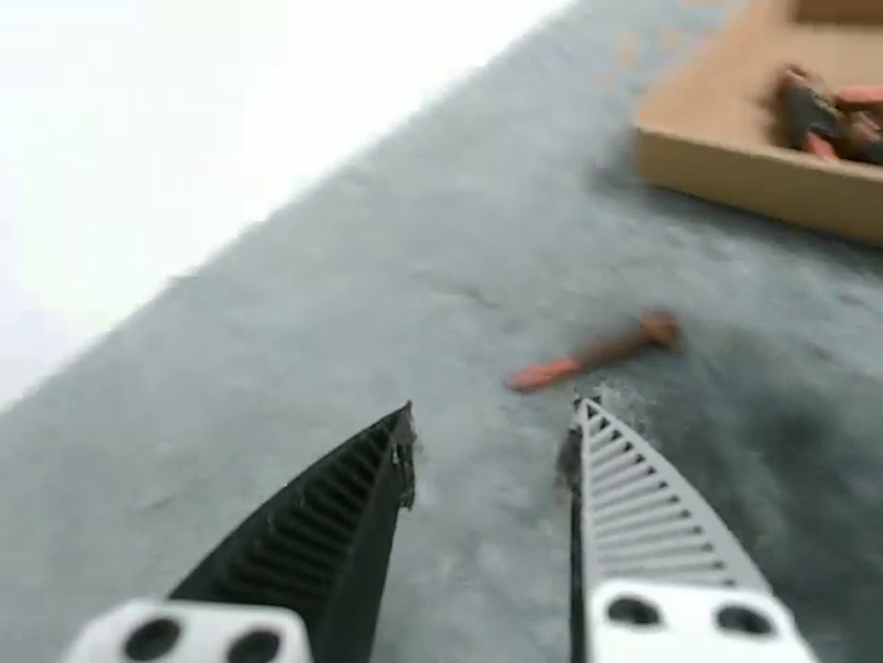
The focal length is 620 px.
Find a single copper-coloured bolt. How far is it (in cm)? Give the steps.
Position in the image: (593, 354)
Edge pixels: (510, 377), (677, 323)
Span in the image = √((677 − 510)² + (377 − 323)²) = 176 px
Actual span ≈ 7.5 cm
Distance from the camera = focal length × actual span ÷ span in the image = 620 × 7.5 ÷ 176 = 26.4 cm
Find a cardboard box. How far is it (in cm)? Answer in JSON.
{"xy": [745, 173], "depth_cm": 27.5}
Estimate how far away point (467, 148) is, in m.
0.401
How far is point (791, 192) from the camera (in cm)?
26.6
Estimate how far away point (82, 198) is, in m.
0.395
